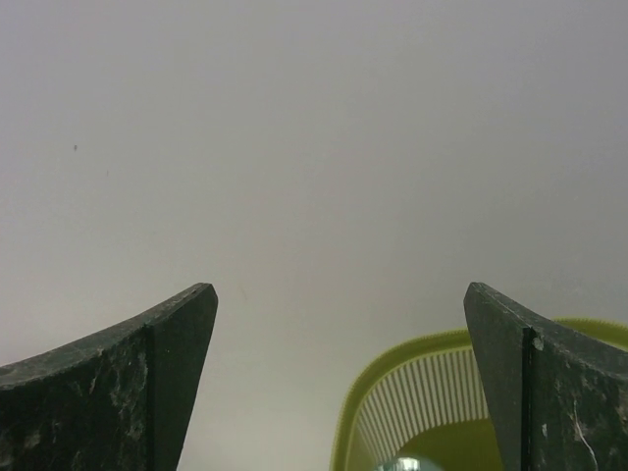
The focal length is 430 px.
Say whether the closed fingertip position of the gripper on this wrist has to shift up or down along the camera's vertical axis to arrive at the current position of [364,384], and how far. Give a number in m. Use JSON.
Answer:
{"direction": "down", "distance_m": 0.095}

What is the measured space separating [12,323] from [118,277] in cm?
18.0

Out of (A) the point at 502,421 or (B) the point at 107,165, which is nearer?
(A) the point at 502,421

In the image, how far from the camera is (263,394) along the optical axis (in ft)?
1.672

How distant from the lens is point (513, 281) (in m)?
0.370

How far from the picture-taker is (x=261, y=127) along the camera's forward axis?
34.7cm

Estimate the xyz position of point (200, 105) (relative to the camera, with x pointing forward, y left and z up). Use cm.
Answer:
(34.6, 8.8, 10.3)

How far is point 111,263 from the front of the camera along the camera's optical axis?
450 millimetres

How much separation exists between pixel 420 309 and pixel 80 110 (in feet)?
1.125

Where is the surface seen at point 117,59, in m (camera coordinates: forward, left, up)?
(0.338, 0.148, 0.134)

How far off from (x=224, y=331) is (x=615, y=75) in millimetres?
422

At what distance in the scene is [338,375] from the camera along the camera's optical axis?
47.0 cm

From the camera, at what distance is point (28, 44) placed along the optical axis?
0.345 metres

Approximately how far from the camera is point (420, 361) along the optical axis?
34.1 cm

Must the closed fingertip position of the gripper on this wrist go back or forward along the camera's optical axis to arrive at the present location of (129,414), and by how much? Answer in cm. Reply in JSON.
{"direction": "back", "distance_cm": 5.2}

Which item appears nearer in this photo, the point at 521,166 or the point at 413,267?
the point at 521,166

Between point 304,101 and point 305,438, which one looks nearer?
point 304,101

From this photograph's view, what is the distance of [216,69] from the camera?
1.080ft

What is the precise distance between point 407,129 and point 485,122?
0.059 metres

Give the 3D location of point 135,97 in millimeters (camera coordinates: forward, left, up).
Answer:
(352, 140, 109)

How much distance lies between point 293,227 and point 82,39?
0.214 metres

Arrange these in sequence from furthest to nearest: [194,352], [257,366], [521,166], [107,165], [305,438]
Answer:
1. [305,438]
2. [257,366]
3. [107,165]
4. [521,166]
5. [194,352]

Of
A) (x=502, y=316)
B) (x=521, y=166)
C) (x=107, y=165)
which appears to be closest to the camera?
(x=502, y=316)

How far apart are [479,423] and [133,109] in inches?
15.76

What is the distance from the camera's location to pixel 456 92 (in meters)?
0.305

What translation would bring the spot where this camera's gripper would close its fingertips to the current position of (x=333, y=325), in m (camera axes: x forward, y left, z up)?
(0.287, -0.012, -0.073)

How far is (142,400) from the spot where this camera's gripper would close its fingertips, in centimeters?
7.0
